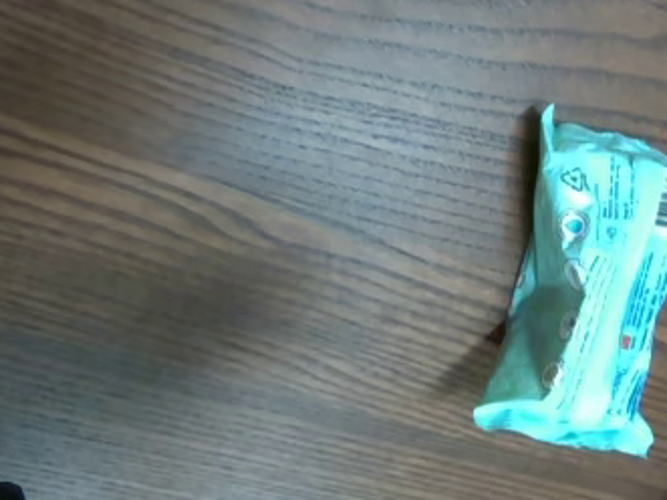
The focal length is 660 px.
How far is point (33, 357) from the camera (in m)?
0.233
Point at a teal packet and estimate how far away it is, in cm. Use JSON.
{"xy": [623, 196], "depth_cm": 24.1}
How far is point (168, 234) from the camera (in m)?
0.234
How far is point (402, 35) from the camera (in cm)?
23.7
